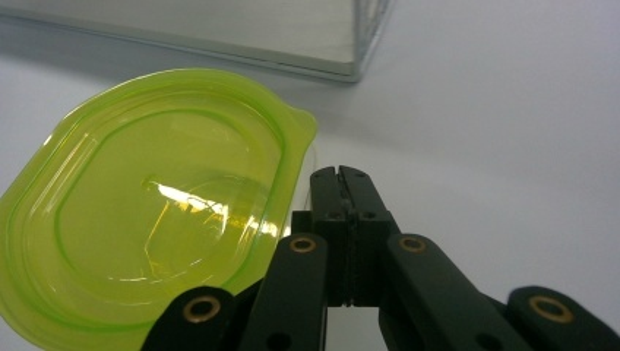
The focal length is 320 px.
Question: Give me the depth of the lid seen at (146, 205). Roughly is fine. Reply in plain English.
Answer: Looking through the camera, the lid seen at (146, 205) is about 0.17 m away.

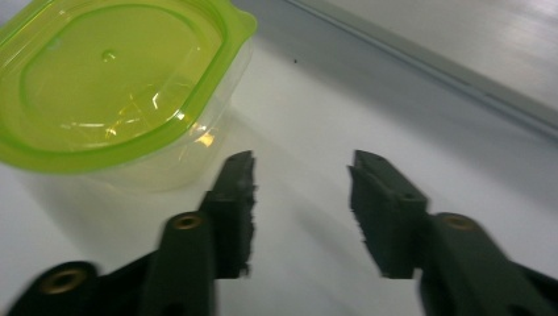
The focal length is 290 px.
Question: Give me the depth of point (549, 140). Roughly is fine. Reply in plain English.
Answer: Looking through the camera, point (549, 140) is about 0.15 m away.

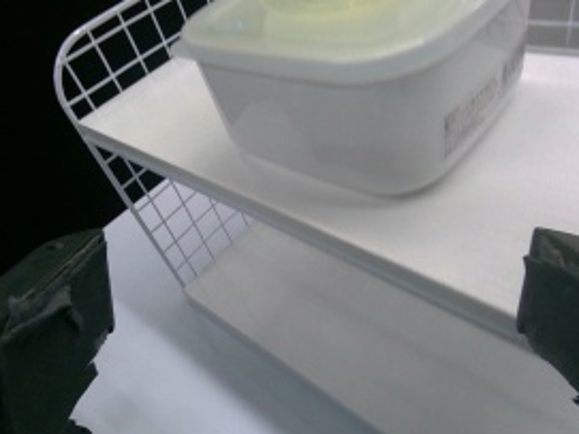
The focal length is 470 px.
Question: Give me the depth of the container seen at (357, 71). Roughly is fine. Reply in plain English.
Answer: Looking through the camera, the container seen at (357, 71) is about 0.14 m away.

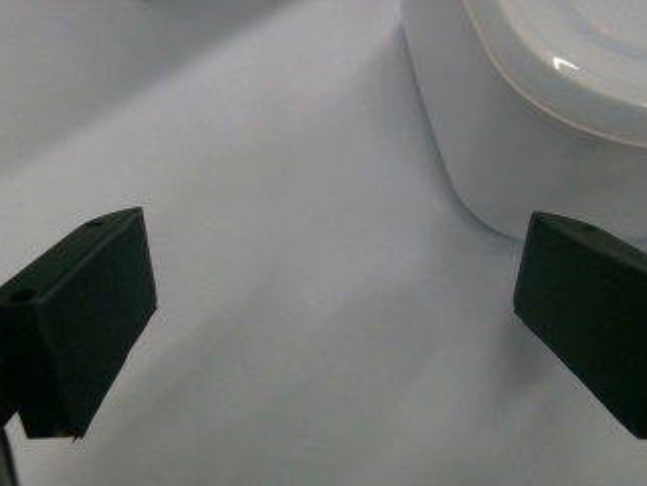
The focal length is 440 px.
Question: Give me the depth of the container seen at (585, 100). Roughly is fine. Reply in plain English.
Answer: Looking through the camera, the container seen at (585, 100) is about 0.08 m away.

